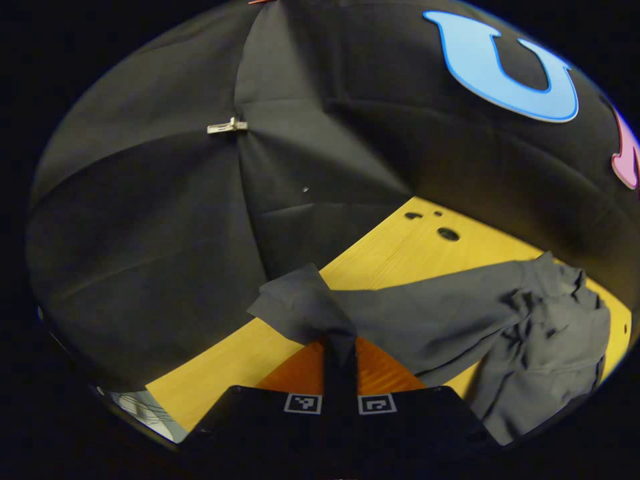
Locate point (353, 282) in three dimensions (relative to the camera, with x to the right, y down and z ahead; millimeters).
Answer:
(49, 71, 305)

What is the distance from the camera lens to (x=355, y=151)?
51.7cm

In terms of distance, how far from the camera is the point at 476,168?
1.134ft

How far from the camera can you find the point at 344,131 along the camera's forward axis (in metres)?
0.495

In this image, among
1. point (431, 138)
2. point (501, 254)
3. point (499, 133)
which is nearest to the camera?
point (499, 133)

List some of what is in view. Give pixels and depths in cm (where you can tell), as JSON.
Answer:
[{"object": "metal clip", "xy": [225, 127], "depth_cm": 43.3}, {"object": "bunched shoulder", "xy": [555, 327]}]

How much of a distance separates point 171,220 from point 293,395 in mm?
535

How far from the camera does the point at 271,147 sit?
0.506 meters

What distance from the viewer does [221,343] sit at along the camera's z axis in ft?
0.674

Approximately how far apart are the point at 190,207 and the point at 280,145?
0.957ft

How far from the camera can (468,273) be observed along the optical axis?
0.277 m

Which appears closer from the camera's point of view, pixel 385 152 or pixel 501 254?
pixel 501 254

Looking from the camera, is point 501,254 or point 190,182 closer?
point 501,254

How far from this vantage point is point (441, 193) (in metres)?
0.469

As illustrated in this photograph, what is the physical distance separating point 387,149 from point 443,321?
0.459m

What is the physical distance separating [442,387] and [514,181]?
47.2cm

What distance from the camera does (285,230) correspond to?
2.030ft

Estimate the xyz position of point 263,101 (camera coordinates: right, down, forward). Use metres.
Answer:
(-0.159, -0.411, 0.435)
